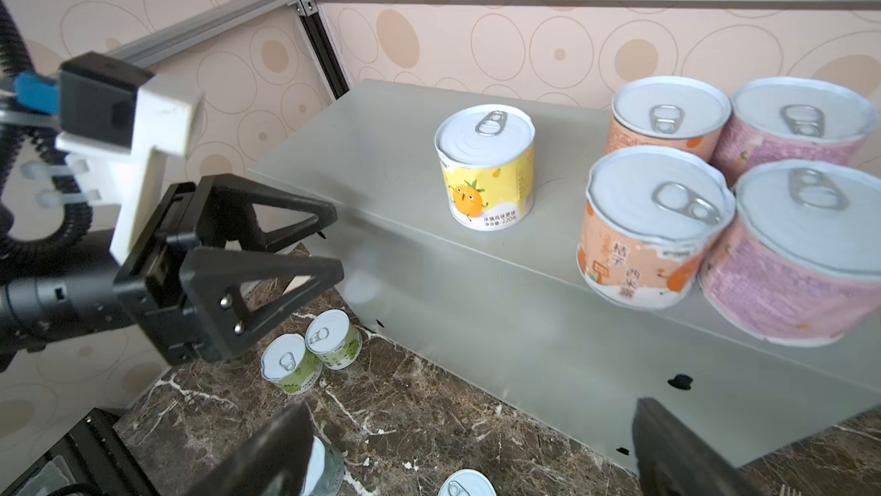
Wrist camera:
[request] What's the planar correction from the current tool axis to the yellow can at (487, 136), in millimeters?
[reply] Shift 15 mm right and 32 mm up.
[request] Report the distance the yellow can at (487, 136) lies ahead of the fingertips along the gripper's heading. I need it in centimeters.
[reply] Around 18.8 cm to go.
